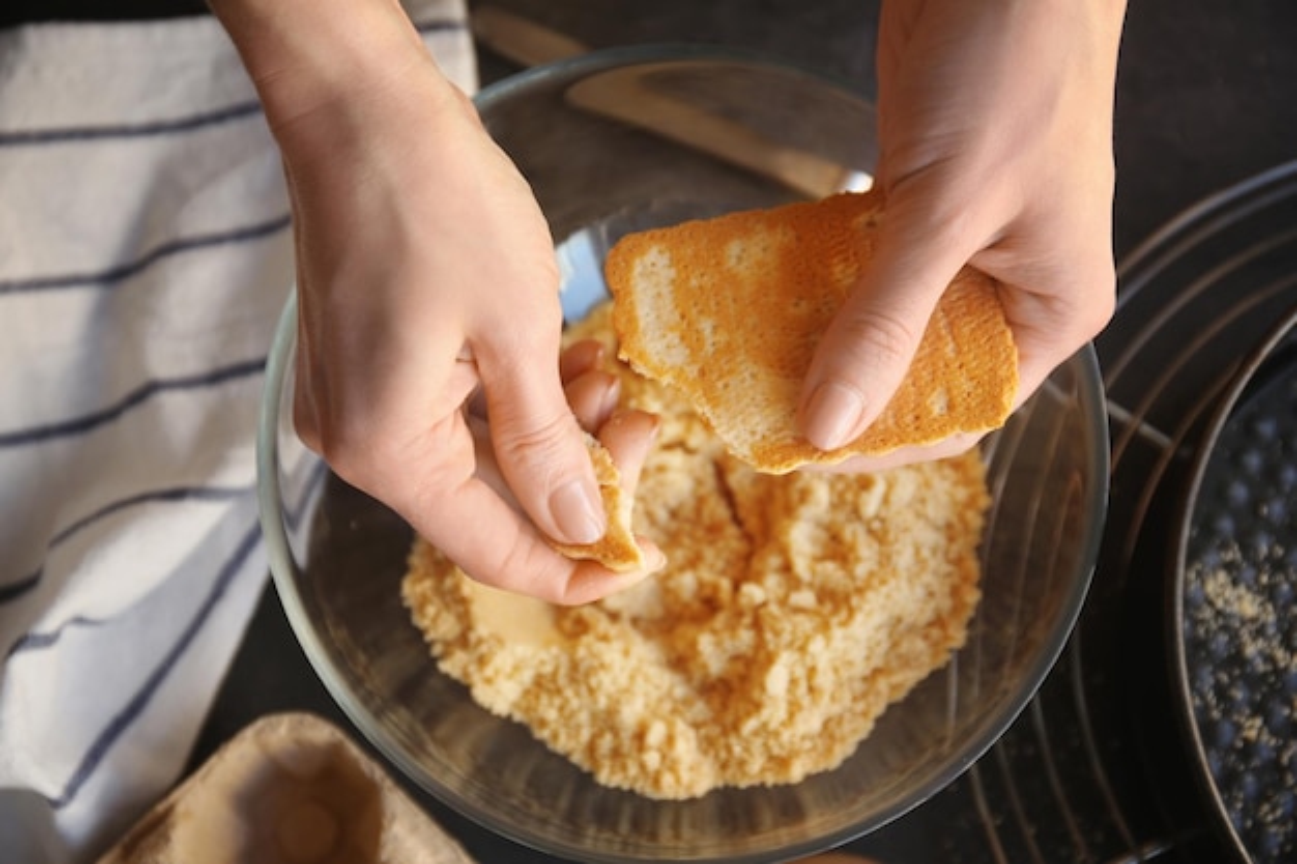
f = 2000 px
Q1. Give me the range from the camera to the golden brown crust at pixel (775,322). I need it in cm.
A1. About 52 centimeters from the camera.

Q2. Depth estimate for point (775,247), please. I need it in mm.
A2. It's roughly 526 millimeters from the lens.

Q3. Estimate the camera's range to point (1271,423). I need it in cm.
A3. I'd estimate 60 centimeters.

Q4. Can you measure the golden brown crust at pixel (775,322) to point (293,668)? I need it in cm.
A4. They're about 20 centimeters apart.

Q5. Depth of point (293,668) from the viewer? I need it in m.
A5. I'd estimate 0.61 meters.

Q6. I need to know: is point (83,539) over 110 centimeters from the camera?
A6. No

